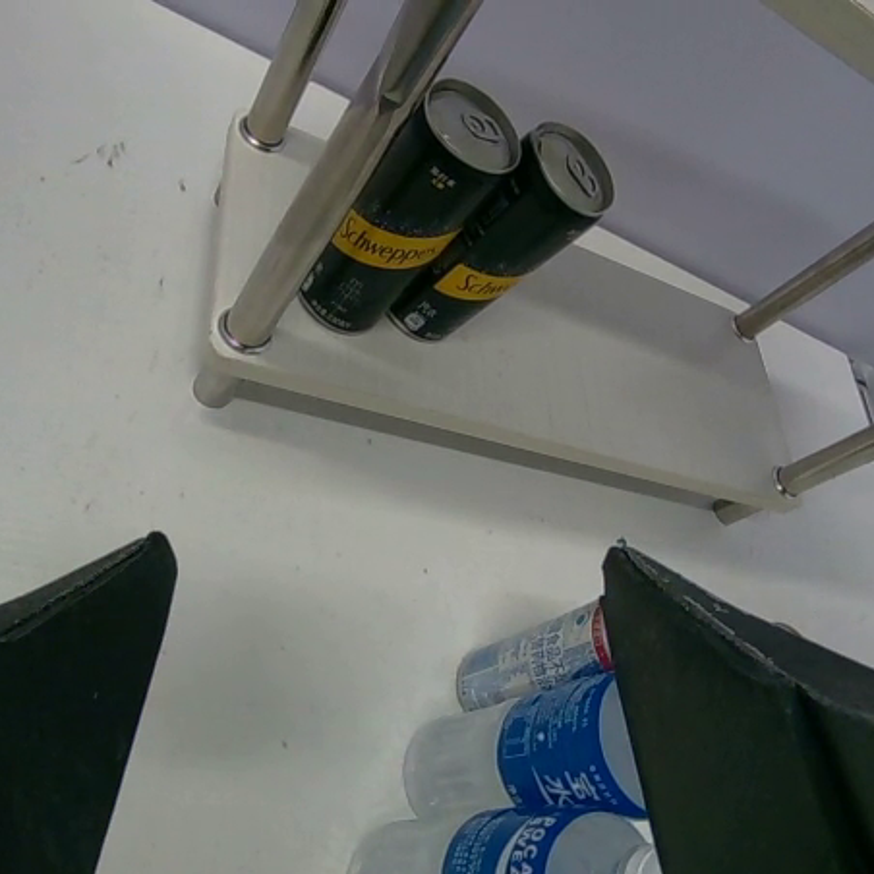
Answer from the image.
To line the gripper up with the bottle at pixel <575, 869>, it needs to move 0.06m to the right.
